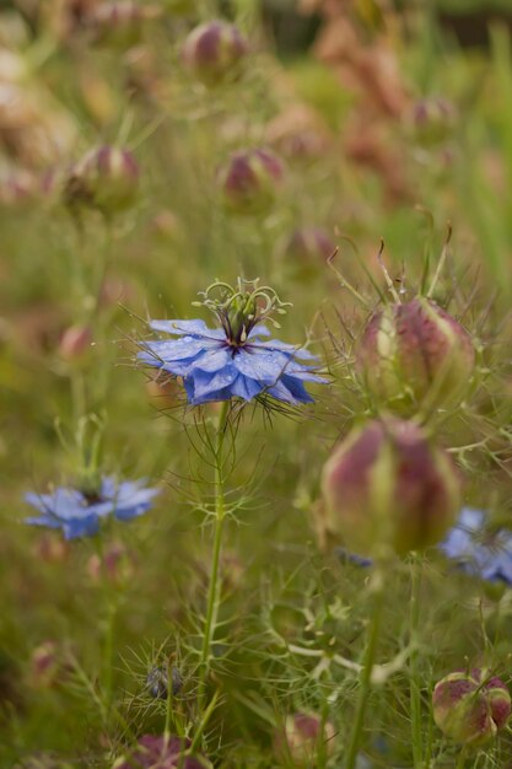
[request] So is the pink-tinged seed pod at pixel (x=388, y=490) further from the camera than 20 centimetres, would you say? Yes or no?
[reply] Yes.
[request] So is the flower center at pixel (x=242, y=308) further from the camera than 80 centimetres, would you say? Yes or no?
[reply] No.
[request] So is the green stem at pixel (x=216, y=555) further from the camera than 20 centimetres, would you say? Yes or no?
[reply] Yes.
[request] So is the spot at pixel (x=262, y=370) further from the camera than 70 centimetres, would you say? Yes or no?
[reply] No.
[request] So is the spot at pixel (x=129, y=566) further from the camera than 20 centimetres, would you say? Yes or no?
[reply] Yes.
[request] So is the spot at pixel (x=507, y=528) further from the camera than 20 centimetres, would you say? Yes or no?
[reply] Yes.
